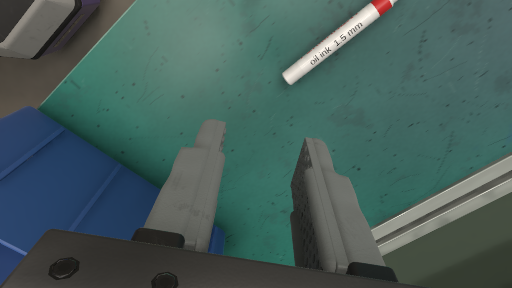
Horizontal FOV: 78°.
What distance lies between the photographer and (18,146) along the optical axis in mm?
245

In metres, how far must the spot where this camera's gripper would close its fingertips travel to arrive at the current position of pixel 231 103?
0.13

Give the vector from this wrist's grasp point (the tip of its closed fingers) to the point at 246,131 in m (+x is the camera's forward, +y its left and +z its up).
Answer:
(0.138, 0.011, 0.016)

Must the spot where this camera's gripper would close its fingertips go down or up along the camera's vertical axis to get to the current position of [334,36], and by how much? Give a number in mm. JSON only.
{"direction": "up", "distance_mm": 86}

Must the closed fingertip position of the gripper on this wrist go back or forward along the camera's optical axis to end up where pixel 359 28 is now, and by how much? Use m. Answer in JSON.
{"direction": "forward", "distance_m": 0.082}

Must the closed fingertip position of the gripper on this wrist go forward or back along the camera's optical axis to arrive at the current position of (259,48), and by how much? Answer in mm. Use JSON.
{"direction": "forward", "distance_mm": 102}

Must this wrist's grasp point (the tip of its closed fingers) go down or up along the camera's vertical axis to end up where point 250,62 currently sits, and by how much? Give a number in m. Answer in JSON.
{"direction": "up", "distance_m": 0.072}

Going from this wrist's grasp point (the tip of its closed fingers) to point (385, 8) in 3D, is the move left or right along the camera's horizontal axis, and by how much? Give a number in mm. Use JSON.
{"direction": "right", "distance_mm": 92}

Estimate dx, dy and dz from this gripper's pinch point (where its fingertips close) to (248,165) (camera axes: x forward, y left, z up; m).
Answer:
(0.155, 0.009, -0.016)

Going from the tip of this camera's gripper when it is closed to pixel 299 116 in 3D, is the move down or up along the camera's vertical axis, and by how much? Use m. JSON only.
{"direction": "up", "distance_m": 0.030}

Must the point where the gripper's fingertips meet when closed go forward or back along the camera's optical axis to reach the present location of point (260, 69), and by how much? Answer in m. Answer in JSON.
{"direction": "forward", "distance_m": 0.110}

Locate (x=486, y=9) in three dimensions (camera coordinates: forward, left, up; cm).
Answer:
(23.8, -17.3, 10.1)

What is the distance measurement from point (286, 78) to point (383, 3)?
8.7 cm

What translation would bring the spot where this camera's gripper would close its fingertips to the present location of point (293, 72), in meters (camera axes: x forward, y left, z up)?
(0.099, -0.028, 0.062)

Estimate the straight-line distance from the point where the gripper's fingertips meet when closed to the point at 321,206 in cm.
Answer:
5.6

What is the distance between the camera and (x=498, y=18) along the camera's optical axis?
0.789 ft

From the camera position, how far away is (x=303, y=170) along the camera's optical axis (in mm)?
139

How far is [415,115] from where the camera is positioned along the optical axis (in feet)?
0.92
